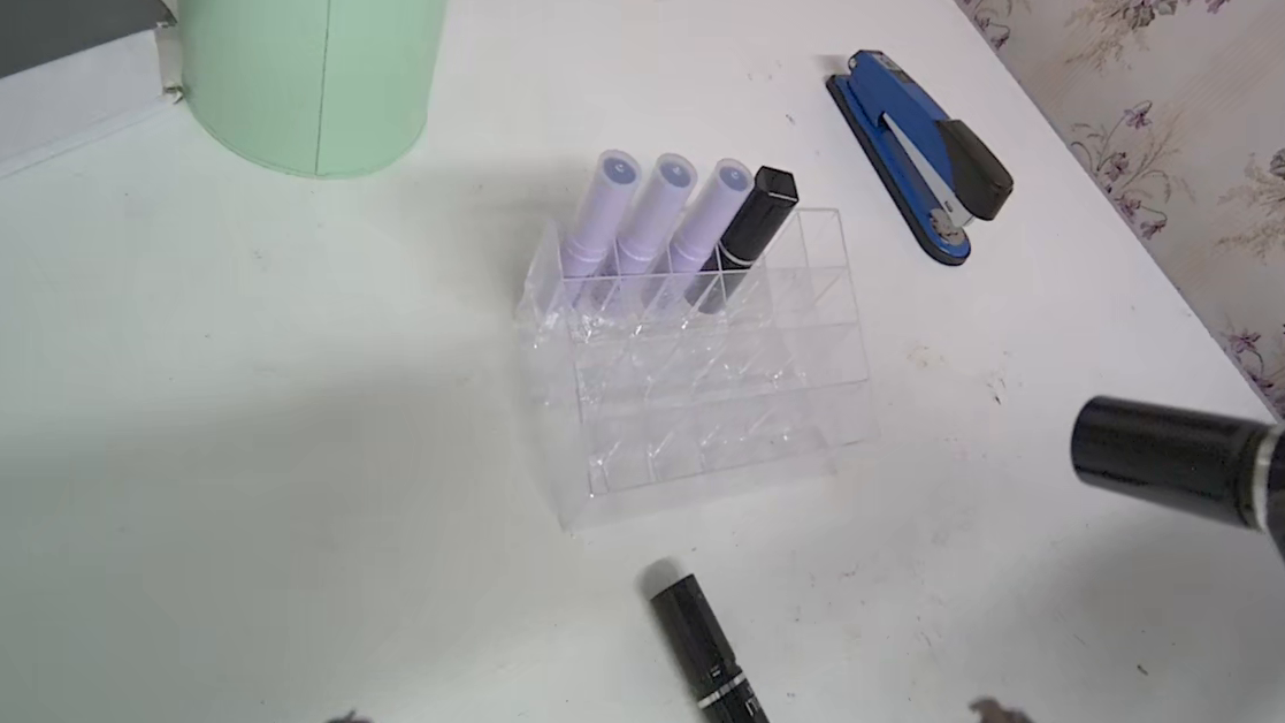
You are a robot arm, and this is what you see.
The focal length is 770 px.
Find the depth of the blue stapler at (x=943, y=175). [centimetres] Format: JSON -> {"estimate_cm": 49.7}
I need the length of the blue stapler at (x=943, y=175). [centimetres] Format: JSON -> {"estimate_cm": 13.4}
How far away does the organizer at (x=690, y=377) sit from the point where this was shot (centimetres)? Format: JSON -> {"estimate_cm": 36.9}
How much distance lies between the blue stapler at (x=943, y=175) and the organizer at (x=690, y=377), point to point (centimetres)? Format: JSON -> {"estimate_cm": 23.6}
